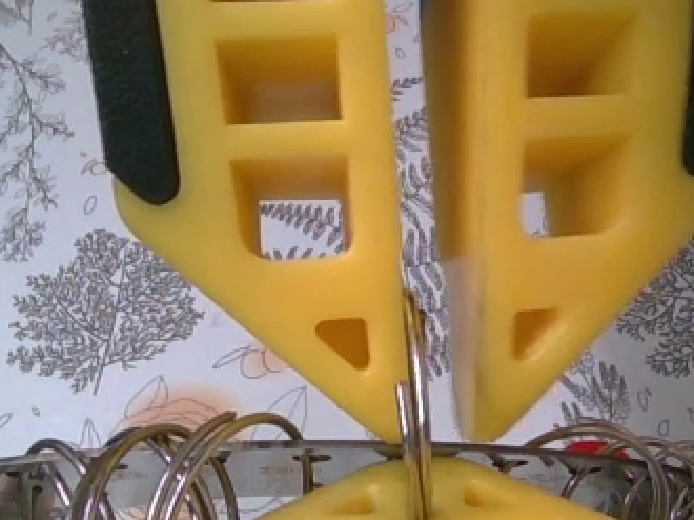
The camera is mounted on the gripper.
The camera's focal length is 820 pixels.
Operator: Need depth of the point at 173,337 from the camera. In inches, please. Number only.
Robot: 10.9
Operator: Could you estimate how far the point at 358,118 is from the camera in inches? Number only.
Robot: 3.0
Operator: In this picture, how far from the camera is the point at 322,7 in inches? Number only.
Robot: 2.9
